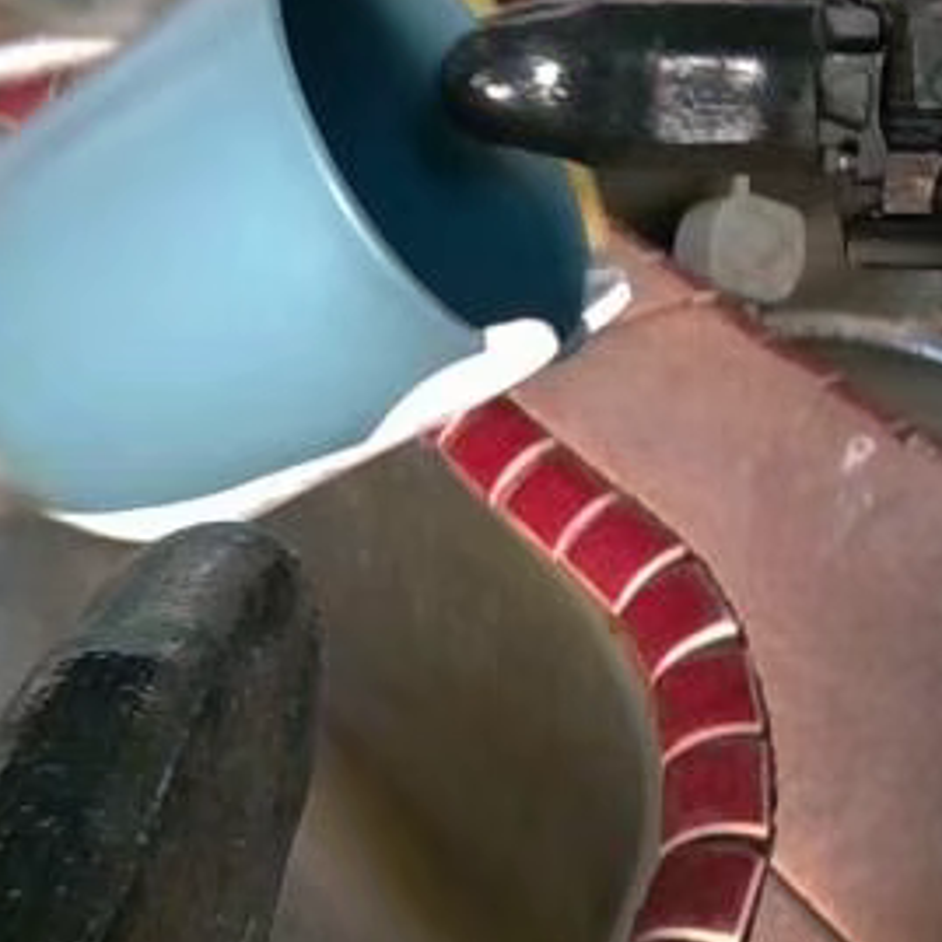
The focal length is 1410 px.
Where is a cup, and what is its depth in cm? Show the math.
Position in the image: (190, 267)
Edge pixels: (112, 58), (355, 463)
Apparent span = √((355 - 112)² + (463 - 58)²) = 472 px
Actual span ≈ 7.7 cm
Distance = focal length × actual span / apparent span = 1410 × 7.7 / 472 = 23.0 cm
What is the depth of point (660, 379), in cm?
30.5
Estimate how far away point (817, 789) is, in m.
0.220
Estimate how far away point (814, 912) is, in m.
0.205
